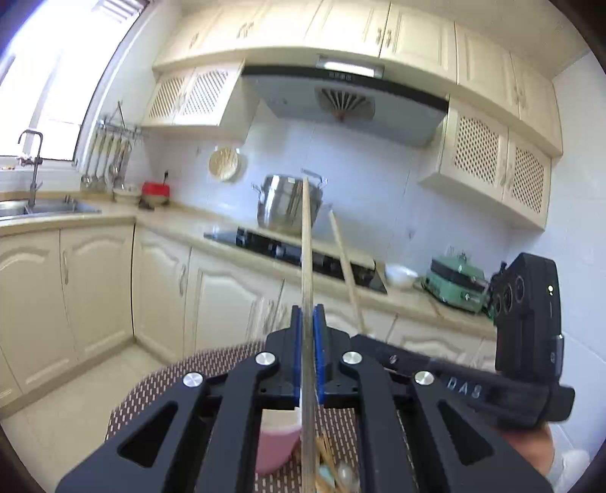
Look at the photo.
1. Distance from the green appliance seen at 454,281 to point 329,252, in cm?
around 54.2 cm
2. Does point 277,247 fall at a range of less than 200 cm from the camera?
yes
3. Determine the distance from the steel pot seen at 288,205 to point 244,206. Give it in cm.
around 54.1 cm
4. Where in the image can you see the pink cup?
274,444
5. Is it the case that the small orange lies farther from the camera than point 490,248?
I can't see the small orange here.
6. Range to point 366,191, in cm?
around 124.4 cm
